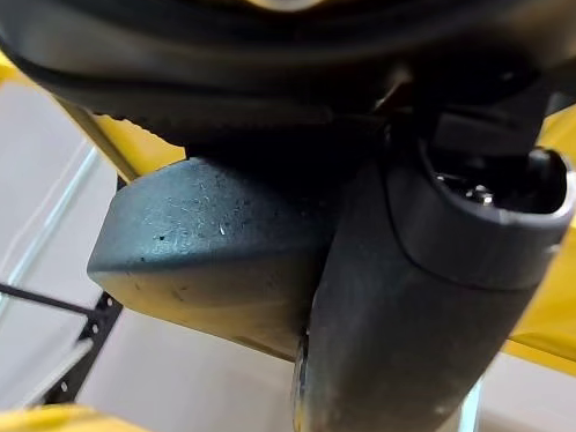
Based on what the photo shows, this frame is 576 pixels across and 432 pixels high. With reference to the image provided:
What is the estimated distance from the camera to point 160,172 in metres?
0.097

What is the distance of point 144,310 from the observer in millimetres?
100

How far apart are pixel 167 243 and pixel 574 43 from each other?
0.279 feet

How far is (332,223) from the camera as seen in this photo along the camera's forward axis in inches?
2.90

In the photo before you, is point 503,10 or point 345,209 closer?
point 503,10

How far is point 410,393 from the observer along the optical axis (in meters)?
0.067

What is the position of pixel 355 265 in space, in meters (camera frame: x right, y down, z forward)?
(0.012, 0.009, 0.064)

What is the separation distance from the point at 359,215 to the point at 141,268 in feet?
0.187

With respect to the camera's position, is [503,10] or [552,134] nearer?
[503,10]

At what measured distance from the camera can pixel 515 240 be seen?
51 mm

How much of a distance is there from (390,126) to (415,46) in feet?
0.048

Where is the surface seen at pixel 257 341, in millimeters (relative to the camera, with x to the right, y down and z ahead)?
(-9, 36, 101)

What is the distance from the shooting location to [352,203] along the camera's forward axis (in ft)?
0.214

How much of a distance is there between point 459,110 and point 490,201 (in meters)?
0.015

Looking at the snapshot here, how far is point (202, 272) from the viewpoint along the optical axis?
0.268ft

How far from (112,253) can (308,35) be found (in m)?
0.077

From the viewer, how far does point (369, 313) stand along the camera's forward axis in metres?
0.062

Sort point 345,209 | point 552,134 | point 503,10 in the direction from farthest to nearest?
point 552,134, point 345,209, point 503,10

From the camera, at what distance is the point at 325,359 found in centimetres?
7.3

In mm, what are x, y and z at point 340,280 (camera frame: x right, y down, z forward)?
(10, 13, 68)

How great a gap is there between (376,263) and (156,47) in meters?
0.048

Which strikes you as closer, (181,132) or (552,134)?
(181,132)

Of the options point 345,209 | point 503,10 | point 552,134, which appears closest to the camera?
point 503,10
